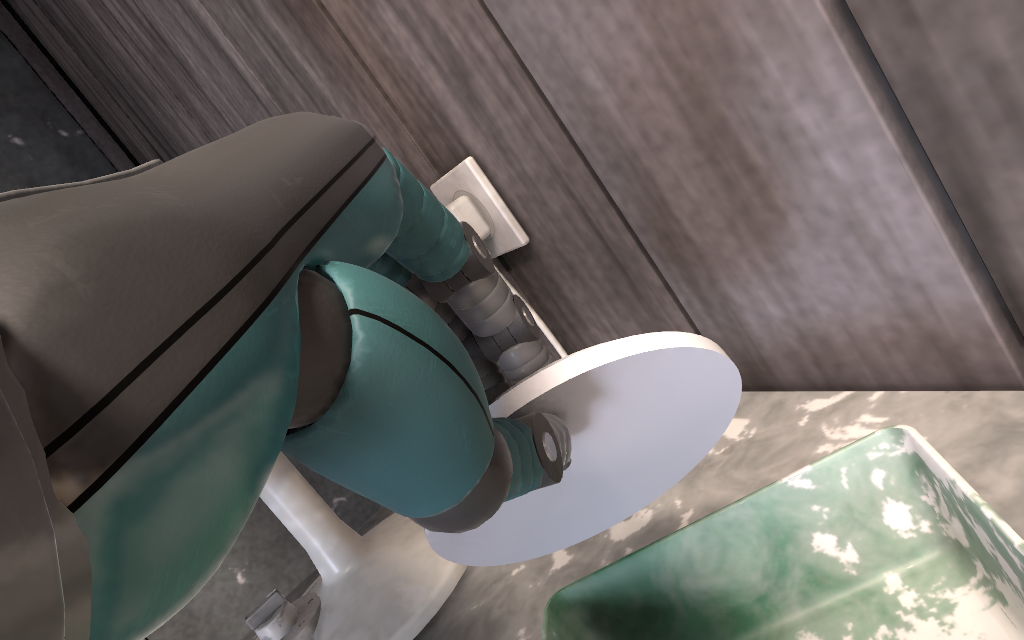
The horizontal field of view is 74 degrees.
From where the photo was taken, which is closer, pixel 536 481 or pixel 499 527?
pixel 536 481

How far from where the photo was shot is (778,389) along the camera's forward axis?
459mm

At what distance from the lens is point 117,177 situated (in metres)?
0.090

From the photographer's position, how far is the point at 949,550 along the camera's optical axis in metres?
0.270

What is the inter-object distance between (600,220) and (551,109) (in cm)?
8.4

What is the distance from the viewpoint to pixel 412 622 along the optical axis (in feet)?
1.526

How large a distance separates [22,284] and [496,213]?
1.665ft

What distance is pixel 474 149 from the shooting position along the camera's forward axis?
542 millimetres

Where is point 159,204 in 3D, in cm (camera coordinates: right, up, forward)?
(-3.8, 1.2, 7.4)

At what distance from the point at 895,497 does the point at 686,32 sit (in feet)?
0.761

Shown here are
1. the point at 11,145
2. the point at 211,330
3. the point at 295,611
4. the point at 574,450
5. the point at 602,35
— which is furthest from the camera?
the point at 11,145

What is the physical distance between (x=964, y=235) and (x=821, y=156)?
0.073m

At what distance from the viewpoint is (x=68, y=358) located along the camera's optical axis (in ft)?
0.188

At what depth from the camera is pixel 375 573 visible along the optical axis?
51.7cm

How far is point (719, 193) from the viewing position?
388 mm

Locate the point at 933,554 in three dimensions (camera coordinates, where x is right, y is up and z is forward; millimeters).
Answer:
(169, -94, 274)

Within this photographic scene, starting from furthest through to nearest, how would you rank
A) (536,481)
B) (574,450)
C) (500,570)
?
1. (500,570)
2. (574,450)
3. (536,481)

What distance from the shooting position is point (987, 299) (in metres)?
0.319

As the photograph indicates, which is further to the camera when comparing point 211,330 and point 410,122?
point 410,122

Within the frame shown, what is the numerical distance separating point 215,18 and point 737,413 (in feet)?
2.210

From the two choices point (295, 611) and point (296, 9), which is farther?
point (296, 9)

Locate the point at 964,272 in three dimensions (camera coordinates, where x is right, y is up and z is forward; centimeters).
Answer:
(20.8, 2.2, 31.4)

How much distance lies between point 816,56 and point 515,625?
345mm
